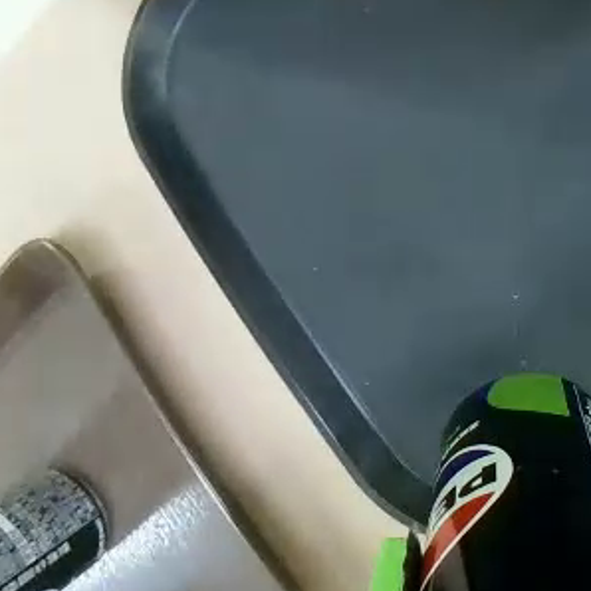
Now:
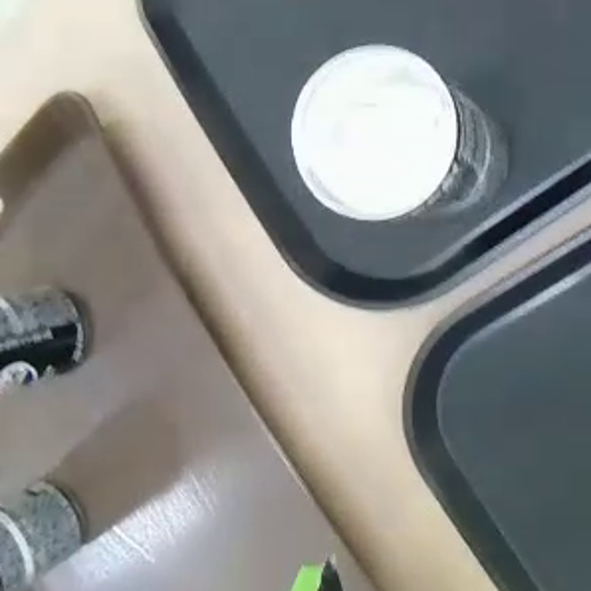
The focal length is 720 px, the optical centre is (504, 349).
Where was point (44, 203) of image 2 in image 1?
[29, 359]
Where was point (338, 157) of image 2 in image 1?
hidden
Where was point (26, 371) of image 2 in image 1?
out of view
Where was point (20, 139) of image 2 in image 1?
out of view
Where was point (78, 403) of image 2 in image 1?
out of view
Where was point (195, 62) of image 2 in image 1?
[212, 203]
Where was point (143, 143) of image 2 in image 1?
[152, 304]
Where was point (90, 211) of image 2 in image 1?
[92, 381]
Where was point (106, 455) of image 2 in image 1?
out of view
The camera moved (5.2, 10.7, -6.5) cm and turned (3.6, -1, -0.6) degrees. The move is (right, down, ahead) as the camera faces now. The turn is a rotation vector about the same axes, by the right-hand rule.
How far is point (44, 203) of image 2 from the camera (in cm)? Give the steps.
Match in image 1: (29, 359)
Lens distortion: too large to triangulate
Estimated depth ≈ 35.6 cm
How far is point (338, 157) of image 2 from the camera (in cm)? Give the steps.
Match in image 1: hidden, so can't triangulate
Estimated depth ≈ 20.8 cm
